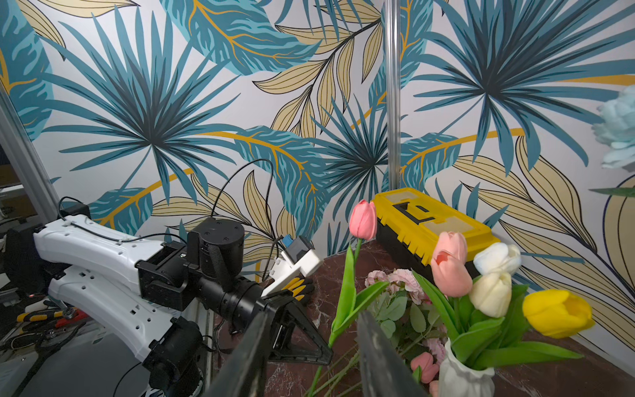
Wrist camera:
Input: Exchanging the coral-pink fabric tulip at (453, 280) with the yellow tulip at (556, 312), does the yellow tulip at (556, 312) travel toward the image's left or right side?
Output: Left.
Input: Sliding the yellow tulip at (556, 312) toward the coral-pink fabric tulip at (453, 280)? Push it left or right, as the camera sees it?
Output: Left.
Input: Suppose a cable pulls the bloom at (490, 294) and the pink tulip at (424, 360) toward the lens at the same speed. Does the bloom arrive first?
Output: Yes.
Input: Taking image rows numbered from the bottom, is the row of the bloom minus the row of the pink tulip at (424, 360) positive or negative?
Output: Positive.
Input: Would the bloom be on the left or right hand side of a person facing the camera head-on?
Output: Left.
